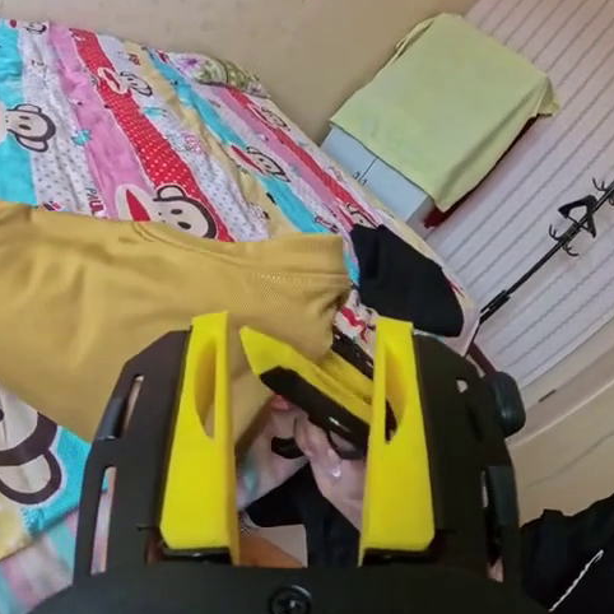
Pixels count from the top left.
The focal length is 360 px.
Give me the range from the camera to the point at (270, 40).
1709mm
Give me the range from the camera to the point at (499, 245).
2552mm
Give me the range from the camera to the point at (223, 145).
1042mm
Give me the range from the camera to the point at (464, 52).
2023mm
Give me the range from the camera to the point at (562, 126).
2085mm
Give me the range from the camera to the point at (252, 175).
990mm
